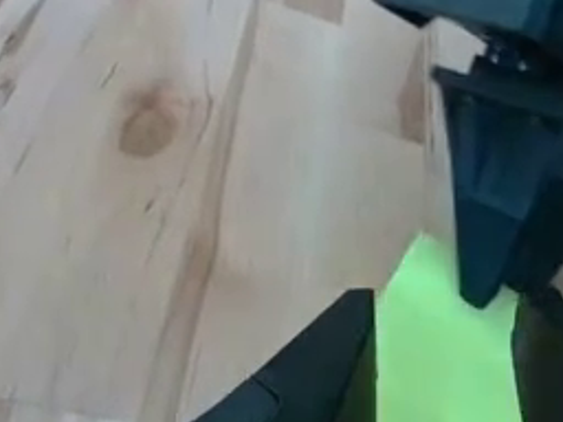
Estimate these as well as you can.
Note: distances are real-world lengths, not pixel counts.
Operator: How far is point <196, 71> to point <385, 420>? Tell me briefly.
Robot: It comes to 16.0 cm.
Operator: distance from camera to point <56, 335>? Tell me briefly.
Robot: Its depth is about 21.8 cm.
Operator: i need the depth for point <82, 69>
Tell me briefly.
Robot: About 28.3 cm.
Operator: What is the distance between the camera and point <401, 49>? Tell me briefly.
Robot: Point <401, 49> sits about 35.3 cm away.
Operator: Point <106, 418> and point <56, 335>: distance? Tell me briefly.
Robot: Best guess: 2.9 cm.
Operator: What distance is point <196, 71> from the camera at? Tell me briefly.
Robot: 30.1 cm or so.
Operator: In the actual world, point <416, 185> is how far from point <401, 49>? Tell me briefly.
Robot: Looks like 8.9 cm.
